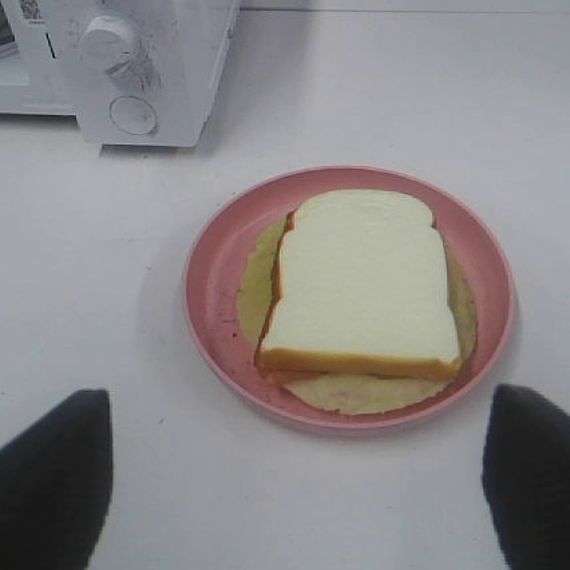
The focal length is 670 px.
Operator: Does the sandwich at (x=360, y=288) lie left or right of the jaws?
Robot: right
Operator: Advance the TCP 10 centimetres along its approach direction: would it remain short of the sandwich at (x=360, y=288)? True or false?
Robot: True
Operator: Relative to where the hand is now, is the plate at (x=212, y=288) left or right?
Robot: left
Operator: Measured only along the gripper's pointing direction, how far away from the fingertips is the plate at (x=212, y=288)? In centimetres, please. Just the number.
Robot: 31.3
